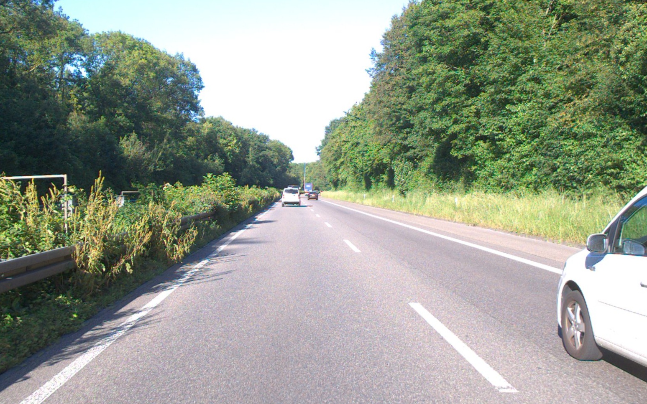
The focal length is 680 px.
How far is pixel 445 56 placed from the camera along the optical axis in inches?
1654

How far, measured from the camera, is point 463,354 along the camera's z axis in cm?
658

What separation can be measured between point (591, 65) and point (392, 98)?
38.2 m

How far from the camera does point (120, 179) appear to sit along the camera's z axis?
239 ft

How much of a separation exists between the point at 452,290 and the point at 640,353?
18.8 feet

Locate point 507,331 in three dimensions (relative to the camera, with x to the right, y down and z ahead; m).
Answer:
(2.09, 1.40, 7.75)

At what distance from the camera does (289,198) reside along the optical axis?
6465cm

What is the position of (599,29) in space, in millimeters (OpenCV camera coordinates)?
(12223, -7292, 29961)

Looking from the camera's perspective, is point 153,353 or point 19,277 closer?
point 153,353

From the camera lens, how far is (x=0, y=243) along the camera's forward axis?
786cm

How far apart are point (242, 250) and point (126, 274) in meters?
7.09

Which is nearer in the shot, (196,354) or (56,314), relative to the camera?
(196,354)

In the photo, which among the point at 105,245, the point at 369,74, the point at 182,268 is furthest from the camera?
the point at 369,74

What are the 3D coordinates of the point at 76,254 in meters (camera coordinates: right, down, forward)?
(-3.26, 0.66, 8.85)

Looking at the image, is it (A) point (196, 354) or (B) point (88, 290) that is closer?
(A) point (196, 354)

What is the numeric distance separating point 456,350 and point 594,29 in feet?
89.2

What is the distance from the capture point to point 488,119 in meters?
37.7

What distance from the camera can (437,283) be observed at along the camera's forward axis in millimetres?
11816

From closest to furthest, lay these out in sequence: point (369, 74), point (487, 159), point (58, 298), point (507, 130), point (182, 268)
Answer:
point (58, 298) → point (182, 268) → point (507, 130) → point (487, 159) → point (369, 74)

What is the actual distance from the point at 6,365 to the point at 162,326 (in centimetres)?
243

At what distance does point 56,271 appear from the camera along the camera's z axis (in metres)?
8.19

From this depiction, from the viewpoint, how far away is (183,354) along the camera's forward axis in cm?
645

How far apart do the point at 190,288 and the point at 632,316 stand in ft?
23.2
